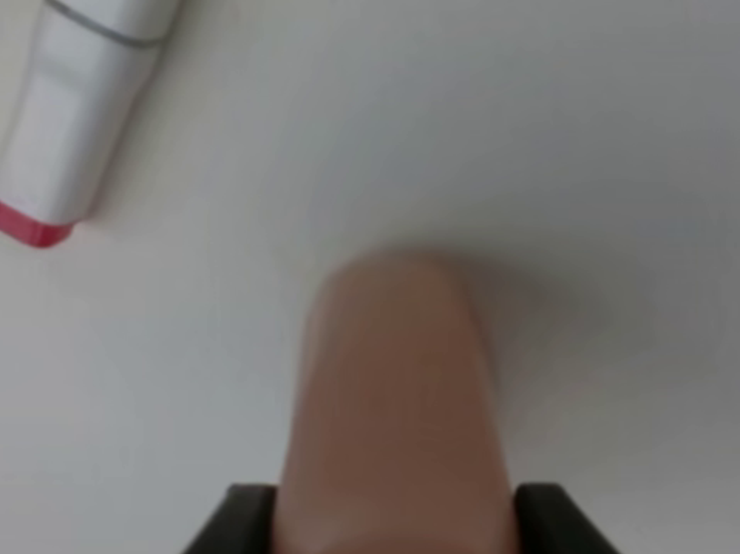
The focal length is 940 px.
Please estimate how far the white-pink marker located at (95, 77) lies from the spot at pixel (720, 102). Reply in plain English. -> It's about 0.092 meters.
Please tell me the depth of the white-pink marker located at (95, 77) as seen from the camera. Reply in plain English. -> Estimated at 0.137 meters.
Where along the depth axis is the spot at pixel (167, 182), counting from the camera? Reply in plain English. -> It's 0.155 meters away.
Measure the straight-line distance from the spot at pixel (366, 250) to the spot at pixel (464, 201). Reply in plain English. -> Estimated: 0.018 meters.
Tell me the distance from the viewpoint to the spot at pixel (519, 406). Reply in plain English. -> That's 0.162 meters.
